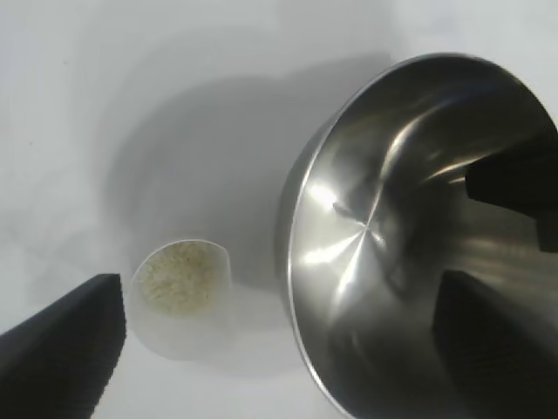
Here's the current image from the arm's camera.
From the look of it, pixel column 266, row 32 is 370 mm from the camera.
Between pixel column 61, row 260 and pixel column 506, row 39, the one more in the foreground is pixel column 61, row 260.
Comparing pixel column 120, row 329 with pixel column 411, row 260, the object at greater depth is pixel column 411, row 260.
The real-world distance between pixel column 156, row 15 and pixel column 266, row 32 is approximately 86 mm.
